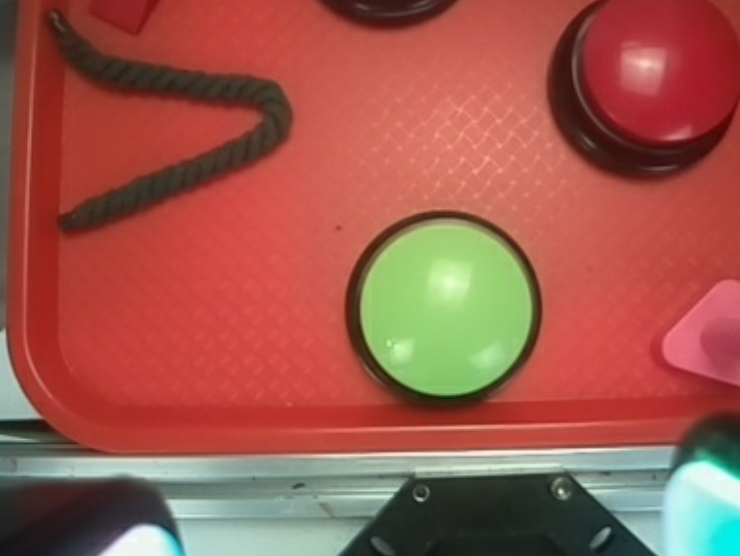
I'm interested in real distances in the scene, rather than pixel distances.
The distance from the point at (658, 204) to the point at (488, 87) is 9.6 centimetres.
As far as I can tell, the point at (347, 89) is 30.2 centimetres from the camera.
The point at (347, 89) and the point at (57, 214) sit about 14.6 centimetres from each other.
